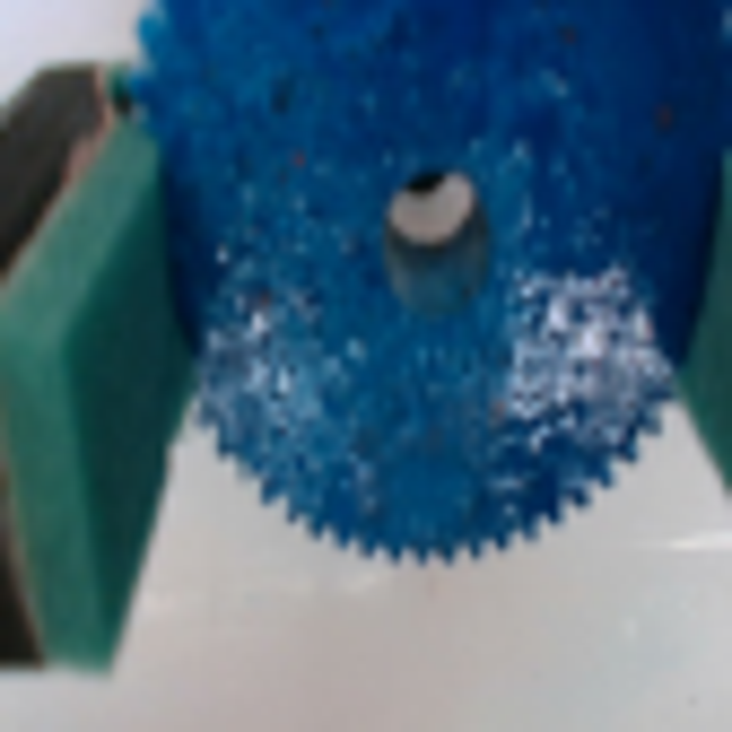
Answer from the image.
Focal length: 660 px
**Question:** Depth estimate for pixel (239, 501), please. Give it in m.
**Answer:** roughly 0.315 m

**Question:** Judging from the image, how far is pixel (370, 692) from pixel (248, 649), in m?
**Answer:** roughly 0.075 m

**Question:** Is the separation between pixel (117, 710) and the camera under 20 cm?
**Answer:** no

